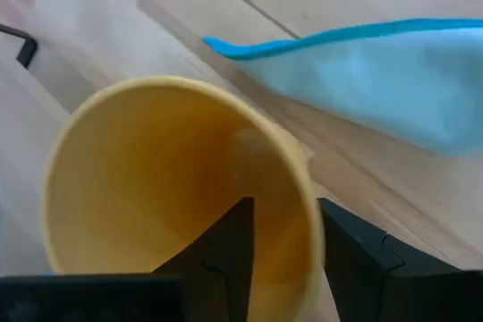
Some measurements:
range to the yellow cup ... 5.1 in
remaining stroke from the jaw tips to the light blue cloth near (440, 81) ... 1.7 in
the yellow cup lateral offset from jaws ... Left: 2.1 in
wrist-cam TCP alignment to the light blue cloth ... Right: 2.8 in, then up: 1.7 in
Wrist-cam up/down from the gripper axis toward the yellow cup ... Up
